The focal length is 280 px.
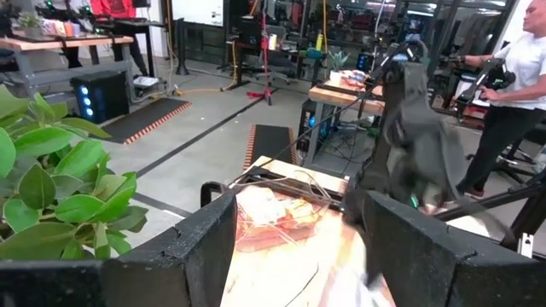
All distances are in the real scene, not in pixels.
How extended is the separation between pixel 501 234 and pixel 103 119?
172.66 inches

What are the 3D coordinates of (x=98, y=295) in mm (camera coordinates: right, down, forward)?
(-23, 18, 36)

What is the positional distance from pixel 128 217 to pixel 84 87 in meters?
4.157

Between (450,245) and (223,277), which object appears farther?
(223,277)

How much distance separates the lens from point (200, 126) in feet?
13.169

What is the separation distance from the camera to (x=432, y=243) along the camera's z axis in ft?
0.217

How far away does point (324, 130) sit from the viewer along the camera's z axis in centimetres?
322.6

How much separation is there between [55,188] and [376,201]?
0.216 m

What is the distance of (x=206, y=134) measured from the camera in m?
3.765

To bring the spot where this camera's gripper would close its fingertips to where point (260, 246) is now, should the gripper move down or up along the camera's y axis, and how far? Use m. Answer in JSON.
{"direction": "down", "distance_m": 0.210}

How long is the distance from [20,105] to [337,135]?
3.467 m

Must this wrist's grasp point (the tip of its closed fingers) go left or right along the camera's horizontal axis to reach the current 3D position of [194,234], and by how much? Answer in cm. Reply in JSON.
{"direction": "left", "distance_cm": 3.0}

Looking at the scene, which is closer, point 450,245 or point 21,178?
point 450,245

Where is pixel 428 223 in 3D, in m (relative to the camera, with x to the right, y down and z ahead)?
(0.042, 0.019, 0.075)

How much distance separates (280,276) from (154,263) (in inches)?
24.99

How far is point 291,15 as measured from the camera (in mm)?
4621

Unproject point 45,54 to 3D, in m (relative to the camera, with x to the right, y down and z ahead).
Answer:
(-2.762, -1.220, 3.277)

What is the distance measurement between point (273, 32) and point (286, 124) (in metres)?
1.545

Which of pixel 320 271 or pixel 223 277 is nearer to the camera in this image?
pixel 223 277

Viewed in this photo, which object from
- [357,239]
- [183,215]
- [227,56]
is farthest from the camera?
[227,56]

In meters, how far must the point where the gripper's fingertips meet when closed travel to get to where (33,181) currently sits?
0.189

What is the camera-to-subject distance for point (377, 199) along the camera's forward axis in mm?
96

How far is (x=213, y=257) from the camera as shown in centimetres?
7.6

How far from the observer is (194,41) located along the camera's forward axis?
18.592 ft

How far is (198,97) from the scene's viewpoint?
5.115m

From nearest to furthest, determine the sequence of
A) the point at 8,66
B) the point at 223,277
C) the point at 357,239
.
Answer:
the point at 223,277 → the point at 357,239 → the point at 8,66

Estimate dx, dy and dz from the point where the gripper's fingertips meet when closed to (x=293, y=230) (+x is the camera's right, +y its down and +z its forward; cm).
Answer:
(3.8, 17.9, 61.9)
